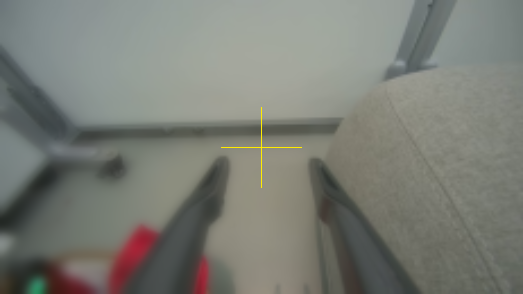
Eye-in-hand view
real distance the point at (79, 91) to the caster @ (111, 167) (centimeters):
23.5
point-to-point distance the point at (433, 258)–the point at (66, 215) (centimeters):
73.9
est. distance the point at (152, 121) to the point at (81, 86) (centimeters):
19.9
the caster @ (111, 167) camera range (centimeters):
54.0
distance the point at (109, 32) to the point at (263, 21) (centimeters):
34.2
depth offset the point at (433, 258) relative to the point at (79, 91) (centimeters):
-43.2
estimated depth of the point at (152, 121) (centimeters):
61.0
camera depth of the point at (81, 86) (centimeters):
53.0
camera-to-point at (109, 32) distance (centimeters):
42.8
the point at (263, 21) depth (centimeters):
40.3
